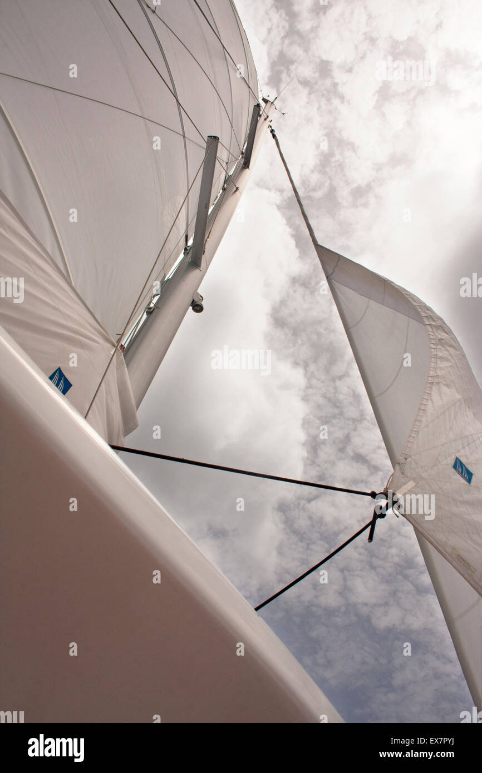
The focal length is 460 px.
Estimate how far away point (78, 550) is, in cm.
94.3
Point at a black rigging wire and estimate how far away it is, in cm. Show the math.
Location: (245, 472)
Opposite edges: (111, 447), (375, 495)
Size in the image = √((375 − 111)² + (495 − 447)²) = 268 px
Actual size ≈ 200.0 cm
Distance from the camera = focal length × actual size / size in the image = 460 × 200.0 / 268 = 343.3 cm
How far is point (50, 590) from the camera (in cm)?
93.9
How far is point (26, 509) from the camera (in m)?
0.924
